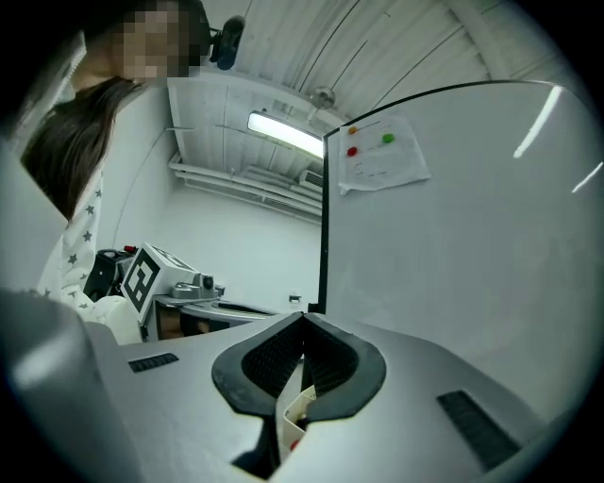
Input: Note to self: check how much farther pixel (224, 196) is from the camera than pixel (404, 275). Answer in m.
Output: around 1.85 meters
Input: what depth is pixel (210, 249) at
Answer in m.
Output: around 1.79 meters
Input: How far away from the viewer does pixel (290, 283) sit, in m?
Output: around 2.13 meters
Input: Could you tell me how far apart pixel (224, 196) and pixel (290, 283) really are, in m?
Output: around 1.72 meters
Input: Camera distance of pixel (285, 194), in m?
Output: around 1.99 meters
